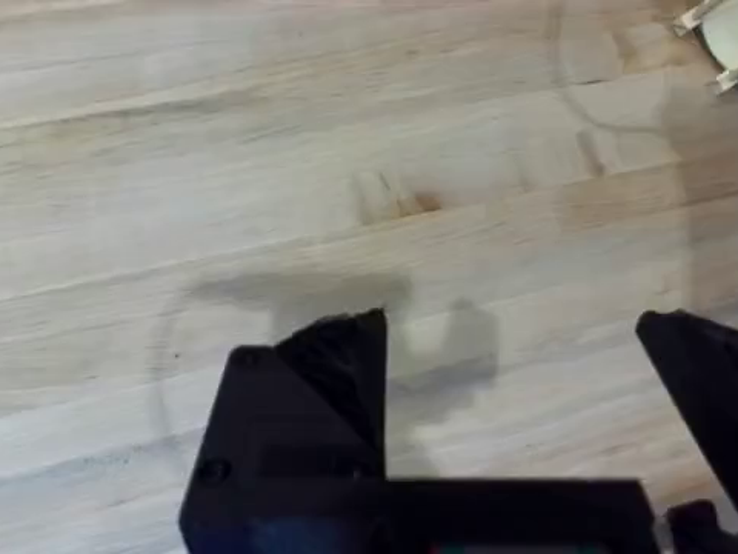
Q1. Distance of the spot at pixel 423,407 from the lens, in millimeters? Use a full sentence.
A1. The range from the camera to the spot at pixel 423,407 is 491 mm.

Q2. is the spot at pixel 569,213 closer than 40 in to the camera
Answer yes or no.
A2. Yes.

